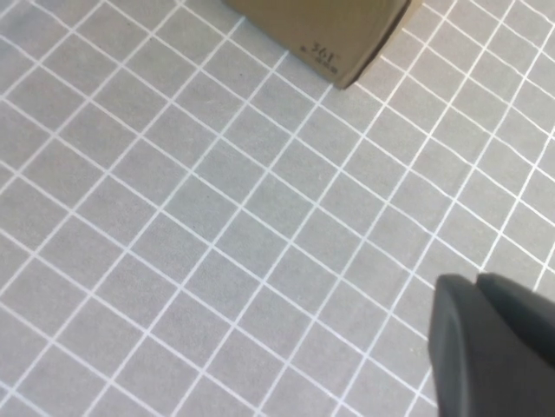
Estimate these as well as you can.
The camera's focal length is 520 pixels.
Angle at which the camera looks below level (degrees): 69°
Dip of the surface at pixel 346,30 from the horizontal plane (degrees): 87°
